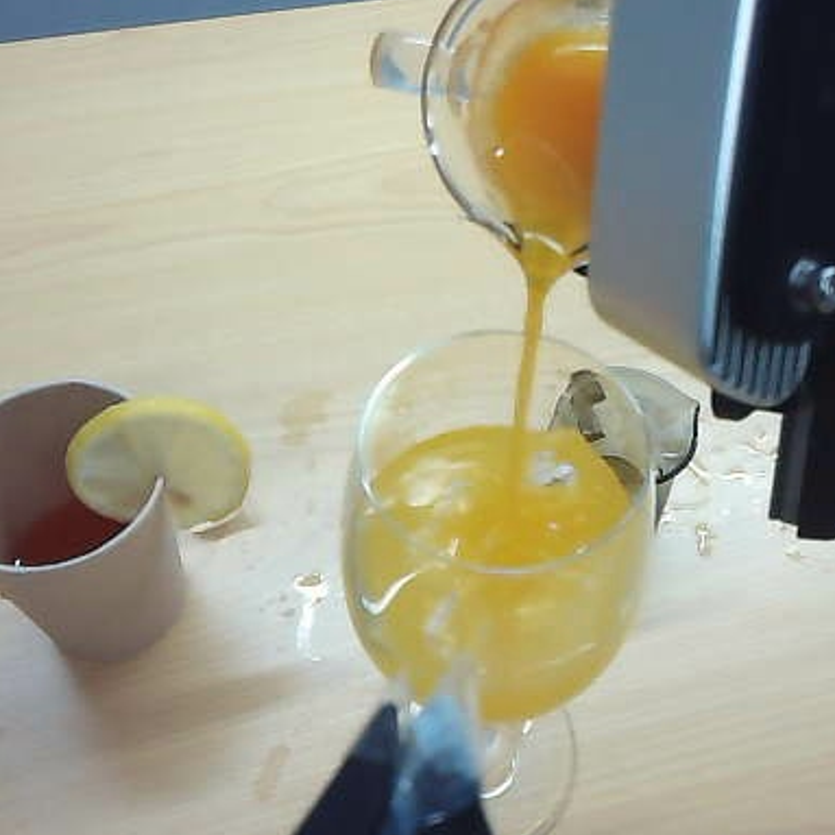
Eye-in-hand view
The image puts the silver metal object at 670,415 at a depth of 39.6 cm.
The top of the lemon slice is 11.4 cm above the tabletop.
